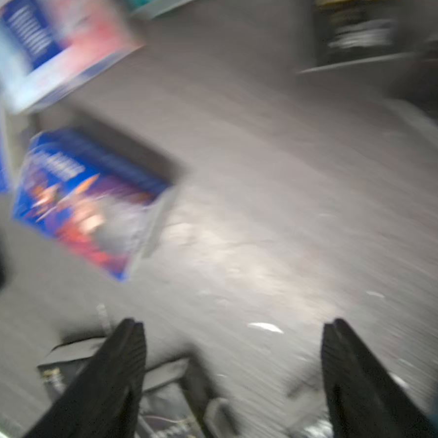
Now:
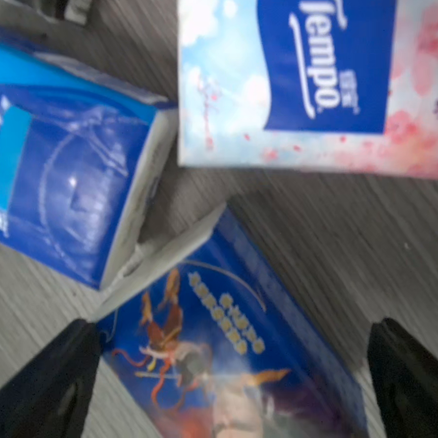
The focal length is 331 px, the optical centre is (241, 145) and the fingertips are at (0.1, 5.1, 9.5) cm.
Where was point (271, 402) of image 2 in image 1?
[97, 193]
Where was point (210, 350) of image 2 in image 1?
[62, 183]
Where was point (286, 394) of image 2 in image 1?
[101, 185]
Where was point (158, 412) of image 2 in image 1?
[57, 231]
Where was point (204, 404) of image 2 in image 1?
[71, 214]
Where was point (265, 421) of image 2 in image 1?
[100, 205]
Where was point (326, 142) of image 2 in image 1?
[50, 66]
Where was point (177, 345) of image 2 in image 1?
[48, 191]
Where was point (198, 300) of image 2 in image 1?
[46, 162]
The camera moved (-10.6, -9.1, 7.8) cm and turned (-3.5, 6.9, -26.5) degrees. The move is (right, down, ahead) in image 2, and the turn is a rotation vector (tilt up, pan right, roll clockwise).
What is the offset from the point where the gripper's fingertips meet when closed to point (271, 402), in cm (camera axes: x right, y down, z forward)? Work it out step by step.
Same point in image 1: (97, 193)
Lens distortion: small
With the camera's turn undone = (97, 193) rotated by (3.5, -6.9, 26.5) degrees = (46, 93)
Disparity in y = 93 - 402 = -309 px
Pixels from centre = 93 - 145 = -52 px
Depth = (focal length * move down - pixels from centre * move ahead) / disparity = (331 * (-9.1) - (-52) * 7.8) / (-309) = (-3012.1 - (-405.6)) / (-309) = -2606.5 / (-309) = 8.4 cm
Right of the camera: about 0.8 cm
Down from the camera: about 6.1 cm
From the fingertips = (right, down, depth) - fingertips = (0.8, 6.1, 8.4) - (0.1, 5.1, 9.5) = (0.7, 1.0, -1.1) cm
Between the fingers? yes
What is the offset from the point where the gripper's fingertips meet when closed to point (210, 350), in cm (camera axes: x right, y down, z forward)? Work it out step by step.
Same point in image 1: (62, 183)
Lens distortion: small
With the camera's turn undone = (62, 183) rotated by (3.5, -6.9, 26.5) degrees = (14, 65)
Disparity in y = 65 - 350 = -285 px
Pixels from centre = 65 - 145 = -80 px
Depth = (focal length * move down - pixels from centre * move ahead) / disparity = (331 * (-9.1) - (-80) * 7.8) / (-285) = (-3012.1 - (-624)) / (-285) = -2388.1 / (-285) = 8.4 cm
Right of the camera: about -0.8 cm
Down from the camera: about 4.9 cm
From the fingertips = (right, down, depth) - fingertips = (-0.8, 4.9, 8.4) - (0.1, 5.1, 9.5) = (-0.9, -0.2, -1.1) cm
Between the fingers? yes
